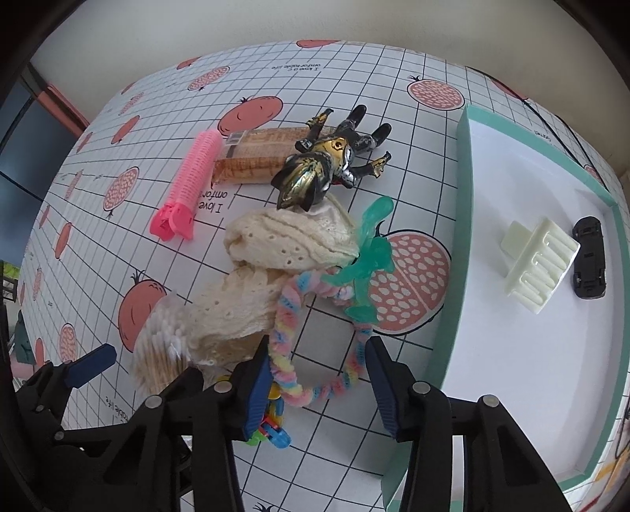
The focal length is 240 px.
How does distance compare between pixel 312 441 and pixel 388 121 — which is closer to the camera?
pixel 312 441

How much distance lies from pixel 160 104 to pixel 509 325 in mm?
503

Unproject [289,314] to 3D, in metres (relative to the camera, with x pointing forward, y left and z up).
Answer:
(0.103, 0.012, -0.016)

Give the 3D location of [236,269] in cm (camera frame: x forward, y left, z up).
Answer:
(11.5, 4.0, 0.5)

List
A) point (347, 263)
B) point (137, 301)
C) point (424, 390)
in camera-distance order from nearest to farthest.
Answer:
point (424, 390) → point (347, 263) → point (137, 301)

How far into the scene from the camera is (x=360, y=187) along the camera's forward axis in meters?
0.152

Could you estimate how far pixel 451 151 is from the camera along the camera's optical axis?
15.0 centimetres

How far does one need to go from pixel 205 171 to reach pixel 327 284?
0.143 m

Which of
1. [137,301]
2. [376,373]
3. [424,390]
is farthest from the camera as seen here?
[137,301]

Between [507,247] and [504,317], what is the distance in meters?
0.046

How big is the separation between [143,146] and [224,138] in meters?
0.148

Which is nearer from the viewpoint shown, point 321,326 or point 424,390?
point 424,390

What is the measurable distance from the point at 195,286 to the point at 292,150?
11.3 cm

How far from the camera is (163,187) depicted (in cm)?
18.5

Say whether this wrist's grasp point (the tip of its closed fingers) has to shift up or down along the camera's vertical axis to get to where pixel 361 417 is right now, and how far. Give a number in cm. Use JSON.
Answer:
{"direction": "down", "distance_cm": 4.0}

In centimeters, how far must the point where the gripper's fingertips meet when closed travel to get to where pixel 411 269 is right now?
6.8

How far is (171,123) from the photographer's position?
0.220 m

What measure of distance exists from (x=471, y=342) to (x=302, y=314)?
0.101m

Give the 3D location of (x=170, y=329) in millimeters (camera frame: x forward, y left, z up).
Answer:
(114, 81, -28)

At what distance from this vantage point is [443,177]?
14.5 centimetres

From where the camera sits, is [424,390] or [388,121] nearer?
[424,390]

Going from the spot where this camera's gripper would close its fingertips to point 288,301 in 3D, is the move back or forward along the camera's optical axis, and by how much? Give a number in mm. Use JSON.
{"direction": "back", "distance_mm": 26}

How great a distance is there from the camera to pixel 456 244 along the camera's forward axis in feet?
0.419

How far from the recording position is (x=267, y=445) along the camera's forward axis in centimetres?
11.9

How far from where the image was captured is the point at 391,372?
3.34 inches

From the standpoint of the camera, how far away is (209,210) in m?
0.167

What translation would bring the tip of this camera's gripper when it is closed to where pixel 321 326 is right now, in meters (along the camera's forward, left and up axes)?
(0.004, -0.001, 0.010)
